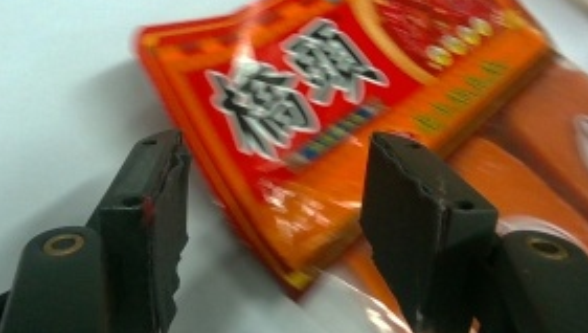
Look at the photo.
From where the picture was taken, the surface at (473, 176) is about sixteen centimetres away.
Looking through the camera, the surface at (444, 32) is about nineteen centimetres away.
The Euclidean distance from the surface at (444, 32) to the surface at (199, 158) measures twelve centimetres.
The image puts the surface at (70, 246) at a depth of seven centimetres.
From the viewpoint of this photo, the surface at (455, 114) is seventeen centimetres away.
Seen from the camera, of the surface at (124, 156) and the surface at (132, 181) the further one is the surface at (124, 156).
